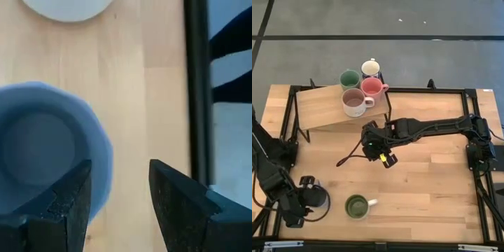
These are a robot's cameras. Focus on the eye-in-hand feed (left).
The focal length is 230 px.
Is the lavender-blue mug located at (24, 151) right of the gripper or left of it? Left.
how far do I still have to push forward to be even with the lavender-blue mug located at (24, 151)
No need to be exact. Approx. 4 inches.
